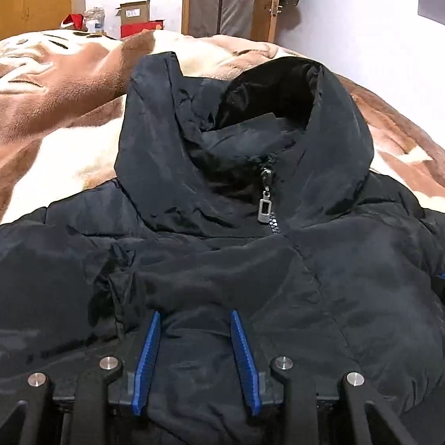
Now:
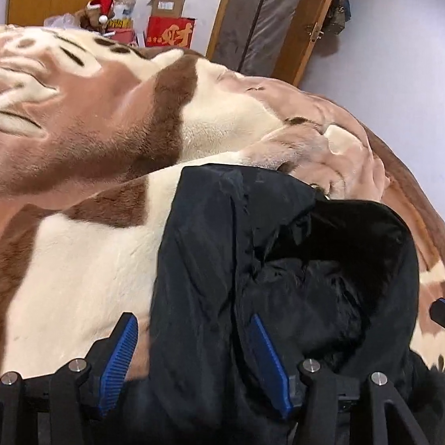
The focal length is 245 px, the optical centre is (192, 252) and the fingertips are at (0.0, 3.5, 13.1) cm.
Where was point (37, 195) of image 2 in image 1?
[41, 132]
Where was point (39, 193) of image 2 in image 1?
[42, 131]
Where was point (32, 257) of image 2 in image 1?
[38, 154]
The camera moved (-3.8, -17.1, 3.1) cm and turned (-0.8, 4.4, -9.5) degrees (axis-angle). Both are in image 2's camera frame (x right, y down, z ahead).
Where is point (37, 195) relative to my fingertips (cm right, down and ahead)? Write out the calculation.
Same point in image 1: (41, 132)
Lens distortion: too large to triangulate
Depth ≈ 25.6 cm
Right of the camera ≈ -19.3 cm
Down from the camera ≈ -7.2 cm
From the fingertips = (right, down, depth) - fingertips = (-19.3, -7.2, 25.6) - (0.0, 3.5, 13.1) = (-19.3, -10.7, 12.5) cm
Would the fingertips close on that exact spot? no
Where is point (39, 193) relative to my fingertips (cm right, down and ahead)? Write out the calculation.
Same point in image 1: (42, 131)
Lens distortion: too large to triangulate
Depth ≈ 25.6 cm
Right of the camera ≈ -19.0 cm
Down from the camera ≈ -7.3 cm
From the fingertips = (right, down, depth) - fingertips = (-19.0, -7.3, 25.6) - (0.0, 3.5, 13.1) = (-19.0, -10.8, 12.5) cm
Would the fingertips close on that exact spot? no
